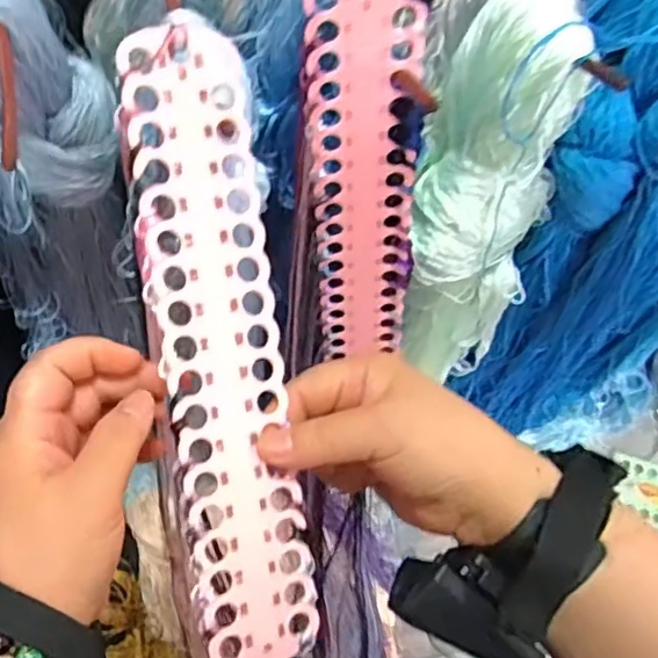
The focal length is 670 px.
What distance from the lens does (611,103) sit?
1.534 feet

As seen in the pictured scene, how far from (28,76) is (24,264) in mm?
168

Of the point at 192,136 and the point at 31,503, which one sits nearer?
the point at 31,503

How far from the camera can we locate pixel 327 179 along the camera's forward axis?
0.418 m

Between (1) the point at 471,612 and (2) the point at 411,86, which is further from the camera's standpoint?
(2) the point at 411,86

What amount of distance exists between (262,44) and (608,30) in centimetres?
21.9

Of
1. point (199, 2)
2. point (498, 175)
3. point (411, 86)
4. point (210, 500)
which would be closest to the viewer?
point (210, 500)

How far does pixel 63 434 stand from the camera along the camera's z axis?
0.278 m

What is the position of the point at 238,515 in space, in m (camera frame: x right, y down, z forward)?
(-0.044, 0.088, 0.308)

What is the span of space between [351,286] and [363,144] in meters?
0.112

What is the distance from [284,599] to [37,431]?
5.66 inches

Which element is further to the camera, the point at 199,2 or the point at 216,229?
the point at 199,2

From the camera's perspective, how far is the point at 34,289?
53.9cm

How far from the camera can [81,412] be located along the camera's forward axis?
11.59 inches

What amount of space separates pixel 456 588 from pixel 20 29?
1.222ft

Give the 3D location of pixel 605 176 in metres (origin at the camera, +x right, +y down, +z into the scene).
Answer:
(0.171, -0.095, 0.484)

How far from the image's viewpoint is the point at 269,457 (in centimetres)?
31.3

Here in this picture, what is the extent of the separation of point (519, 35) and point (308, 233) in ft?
0.531

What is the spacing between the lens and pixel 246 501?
12.22 inches

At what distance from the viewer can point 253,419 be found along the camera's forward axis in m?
0.314

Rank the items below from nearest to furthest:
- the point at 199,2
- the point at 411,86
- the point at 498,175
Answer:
the point at 411,86 → the point at 199,2 → the point at 498,175

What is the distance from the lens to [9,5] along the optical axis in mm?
360

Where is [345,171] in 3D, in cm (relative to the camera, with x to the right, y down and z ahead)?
(0.6, -9.1, 41.5)
